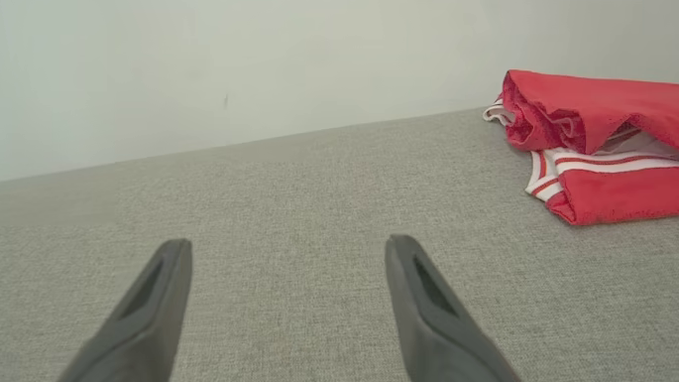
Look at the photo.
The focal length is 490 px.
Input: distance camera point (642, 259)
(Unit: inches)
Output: 9.5
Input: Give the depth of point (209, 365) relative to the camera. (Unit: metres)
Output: 0.210
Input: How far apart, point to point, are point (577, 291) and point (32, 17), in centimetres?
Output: 63.0
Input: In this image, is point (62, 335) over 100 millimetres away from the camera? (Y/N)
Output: Y
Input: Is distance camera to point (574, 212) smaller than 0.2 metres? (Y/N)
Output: N
